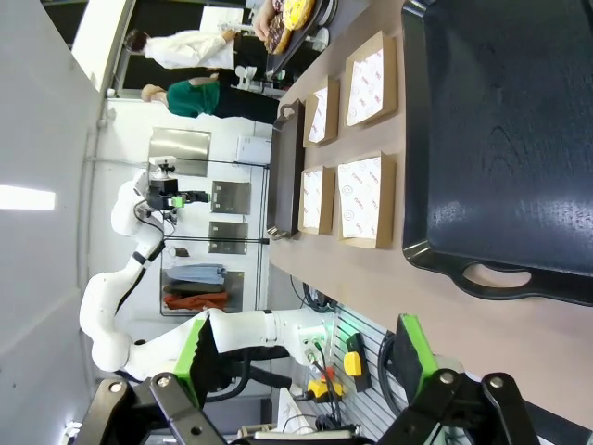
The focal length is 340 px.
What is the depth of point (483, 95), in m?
0.31
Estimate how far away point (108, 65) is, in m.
3.43
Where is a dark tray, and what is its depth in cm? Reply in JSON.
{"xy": [498, 71], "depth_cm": 28.4}
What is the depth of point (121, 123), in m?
3.70
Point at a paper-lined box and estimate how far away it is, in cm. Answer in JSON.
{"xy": [318, 183], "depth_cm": 71.8}
